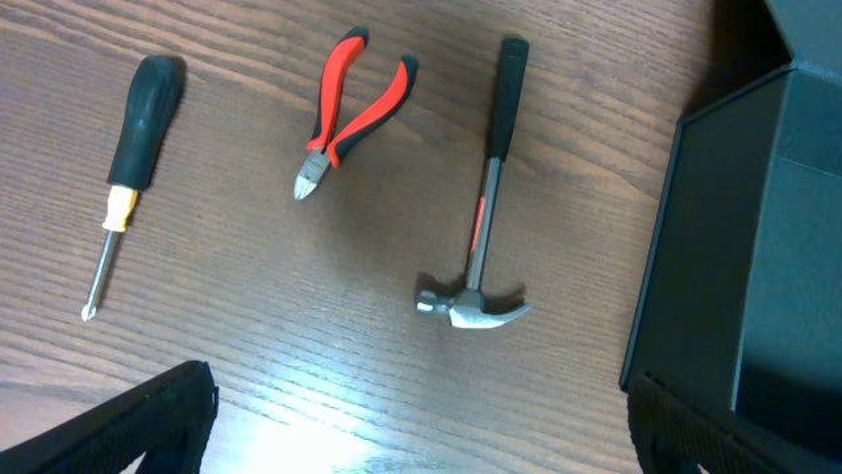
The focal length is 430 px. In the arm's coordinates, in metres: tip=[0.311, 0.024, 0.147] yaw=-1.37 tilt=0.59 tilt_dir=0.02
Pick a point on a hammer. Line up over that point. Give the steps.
Hammer: at (463, 307)
Spot straight below the gripper: (389, 328)
Offset right in the image ≈ 0.042 m
Offset up in the image ≈ 0.012 m
Image right, in the arm's axes = (cos(yaw), sin(yaw)) = (cos(-1.37), sin(-1.37)) = (0.199, -0.980)
Image up, in the arm's axes = (-sin(yaw), cos(yaw)) = (0.980, 0.199)
Move = offset right × image right + offset up × image up = 0.042 × (0.199, -0.980) + 0.012 × (0.980, 0.199) = (0.020, -0.039) m
Target = tip + move = (0.311, 0.024) + (0.020, -0.039) = (0.331, -0.015) m
Length of the move = √(0.020² + (-0.039)²) = 0.044 m
Lined up before moving (within 0.02 m)? 0.044 ≥ 0.02, so no
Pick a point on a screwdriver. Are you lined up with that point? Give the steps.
Screwdriver: at (155, 87)
Spot straight below the gripper: (389, 328)
Offset right in the image ≈ -0.131 m
Offset up in the image ≈ 0.132 m
Image right, in the arm's axes = (cos(yaw), sin(yaw)) = (cos(-1.37), sin(-1.37)) = (0.199, -0.980)
Image up, in the arm's axes = (-sin(yaw), cos(yaw)) = (0.980, 0.199)
Move = offset right × image right + offset up × image up = -0.131 × (0.199, -0.980) + 0.132 × (0.980, 0.199) = (0.103, 0.155) m
Target = tip + move = (0.311, 0.024) + (0.103, 0.155) = (0.414, 0.179) m
Length of the move = √(0.103² + 0.155²) = 0.186 m
Lined up (within 0.02 m)? 0.186 ≥ 0.02, so no
